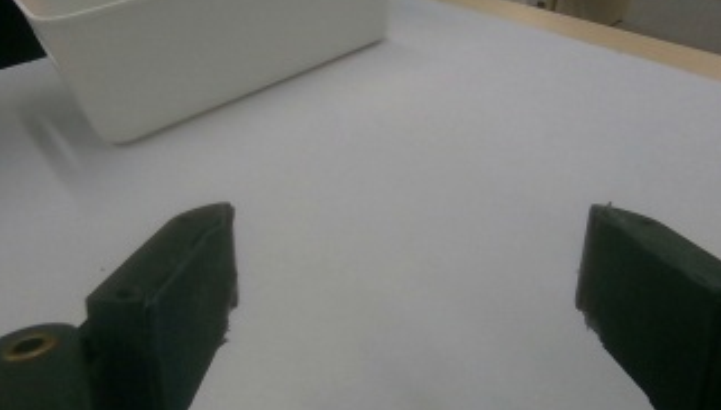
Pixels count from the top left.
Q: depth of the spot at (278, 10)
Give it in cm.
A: That's 35.7 cm.
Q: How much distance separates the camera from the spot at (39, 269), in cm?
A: The camera is 25.9 cm from the spot at (39, 269).
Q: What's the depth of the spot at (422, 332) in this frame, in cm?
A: Maybe 21.6 cm.
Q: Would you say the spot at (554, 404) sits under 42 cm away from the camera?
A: yes
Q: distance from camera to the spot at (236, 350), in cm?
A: It's about 21.6 cm away.
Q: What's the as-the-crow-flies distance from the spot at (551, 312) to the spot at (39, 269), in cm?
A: About 26.2 cm apart.
